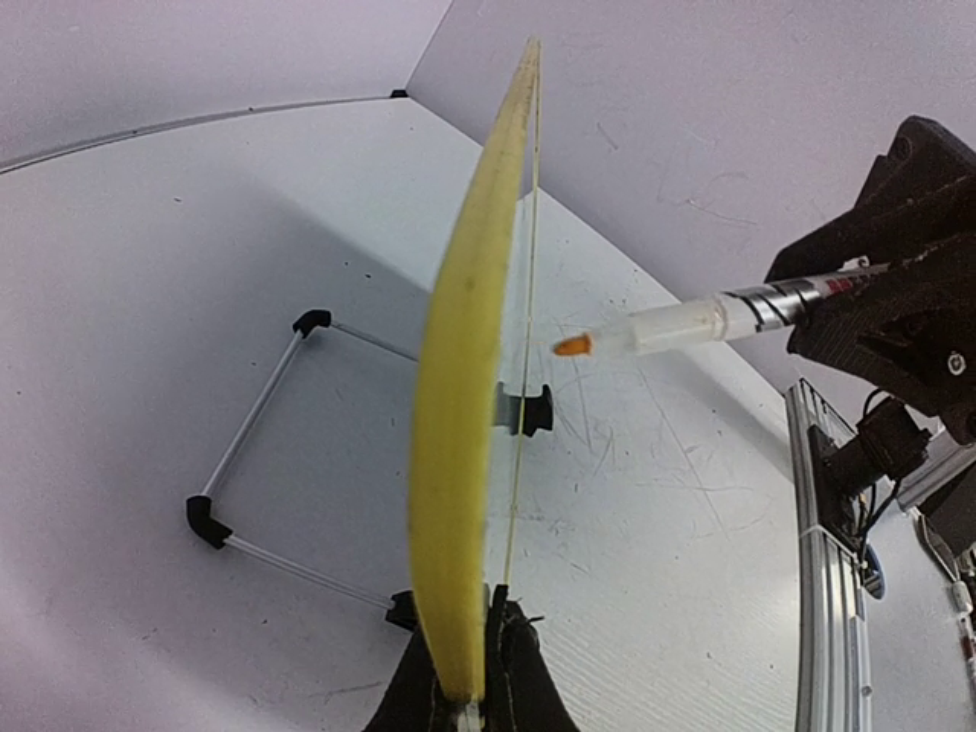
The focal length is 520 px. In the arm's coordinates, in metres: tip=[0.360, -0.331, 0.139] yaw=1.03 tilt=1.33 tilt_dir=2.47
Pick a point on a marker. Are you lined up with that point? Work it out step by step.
Marker: pixel (726, 316)
Going straight down, the gripper lands at: (321, 708)
Error right in the image ≈ 0.025 m
Error up in the image ≈ 0.042 m
Image right, in the arm's axes = (cos(yaw), sin(yaw)) = (cos(1.03), sin(1.03)) = (0.515, 0.857)
Image up, in the arm's axes = (-sin(yaw), cos(yaw)) = (-0.857, 0.515)
Move = error right * image right + error up * image up = 0.025 * (0.515, 0.857) + 0.042 * (-0.857, 0.515) = (-0.023, 0.043) m
New position = tip + move = (0.360, -0.331) + (-0.023, 0.043) = (0.337, -0.288) m
Distance to move = sqrt((-0.023)^2 + 0.043^2) = 0.049 m
Lined up (within 0.02 m)? 0.049 >= 0.02, so no
